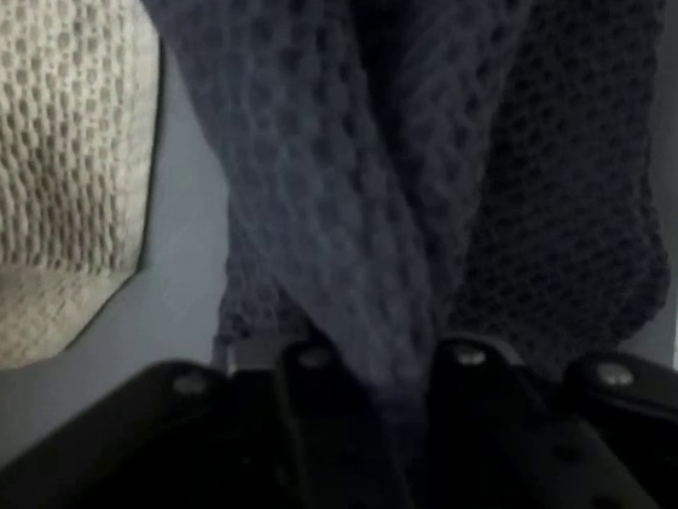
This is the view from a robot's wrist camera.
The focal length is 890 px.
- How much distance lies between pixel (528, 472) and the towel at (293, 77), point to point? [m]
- 0.061 m
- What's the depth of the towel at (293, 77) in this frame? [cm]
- 12.7 cm
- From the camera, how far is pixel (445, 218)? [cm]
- 13.9 cm
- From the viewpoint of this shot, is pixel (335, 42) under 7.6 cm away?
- no
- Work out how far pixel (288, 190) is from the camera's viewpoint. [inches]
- 5.0 in
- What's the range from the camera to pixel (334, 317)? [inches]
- 5.0 in
